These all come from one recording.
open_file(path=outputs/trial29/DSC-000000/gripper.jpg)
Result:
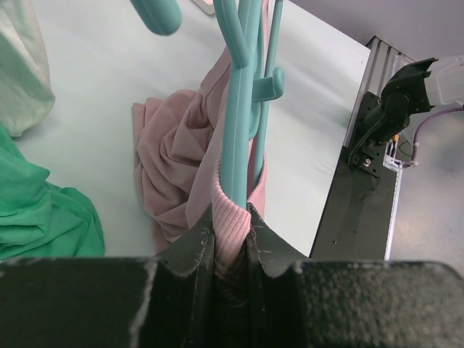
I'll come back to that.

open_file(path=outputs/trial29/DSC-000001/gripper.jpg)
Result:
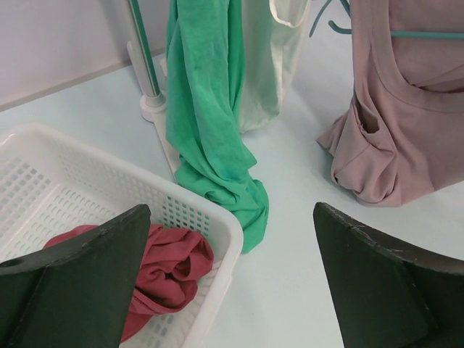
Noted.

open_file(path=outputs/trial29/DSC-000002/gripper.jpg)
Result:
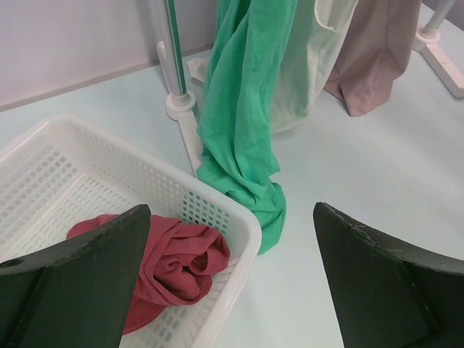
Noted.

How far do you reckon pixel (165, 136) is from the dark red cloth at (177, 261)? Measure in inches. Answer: Roughly 10.5 in.
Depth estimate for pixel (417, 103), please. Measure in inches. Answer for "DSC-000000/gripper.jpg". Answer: Roughly 17.3 in.
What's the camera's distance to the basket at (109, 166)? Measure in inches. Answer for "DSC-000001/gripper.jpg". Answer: Roughly 14.1 in.
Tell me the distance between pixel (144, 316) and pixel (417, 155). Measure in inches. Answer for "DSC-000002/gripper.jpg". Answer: Roughly 20.0 in.
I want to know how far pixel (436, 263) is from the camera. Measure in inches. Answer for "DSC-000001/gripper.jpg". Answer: Roughly 2.8 in.
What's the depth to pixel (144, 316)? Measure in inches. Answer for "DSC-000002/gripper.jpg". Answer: Roughly 13.1 in.
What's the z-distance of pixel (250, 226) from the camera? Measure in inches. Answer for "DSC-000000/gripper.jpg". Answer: Roughly 4.2 in.
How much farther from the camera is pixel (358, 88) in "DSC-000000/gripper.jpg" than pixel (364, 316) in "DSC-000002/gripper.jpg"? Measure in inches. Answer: 20.5 in.
